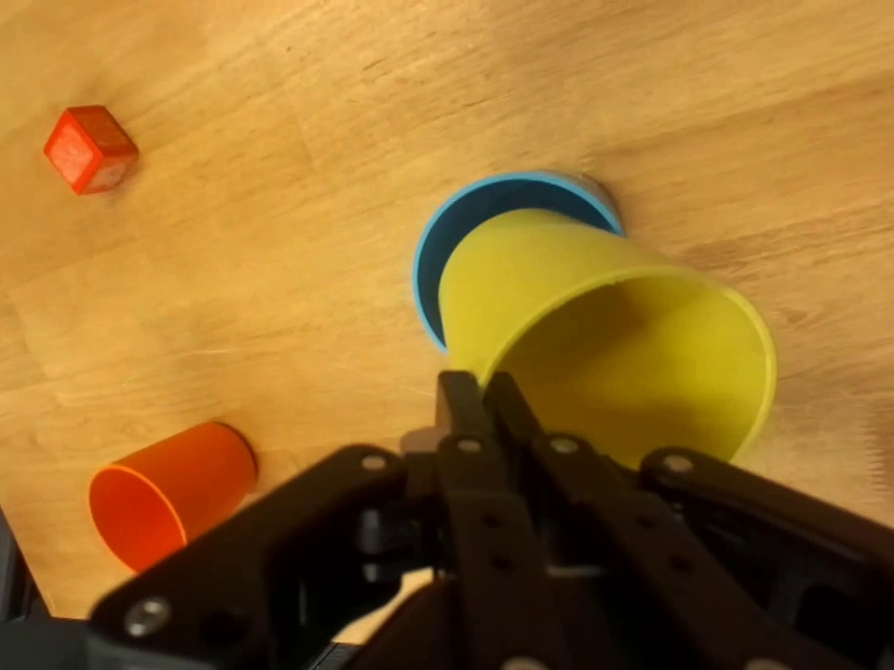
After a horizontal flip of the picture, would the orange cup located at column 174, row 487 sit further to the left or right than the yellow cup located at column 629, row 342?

Right.

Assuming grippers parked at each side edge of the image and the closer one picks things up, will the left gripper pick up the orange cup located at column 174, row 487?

Yes.

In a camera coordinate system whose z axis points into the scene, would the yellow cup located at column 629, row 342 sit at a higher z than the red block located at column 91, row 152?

No.

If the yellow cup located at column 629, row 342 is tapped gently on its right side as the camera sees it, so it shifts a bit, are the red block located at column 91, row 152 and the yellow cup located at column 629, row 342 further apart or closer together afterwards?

Closer together.

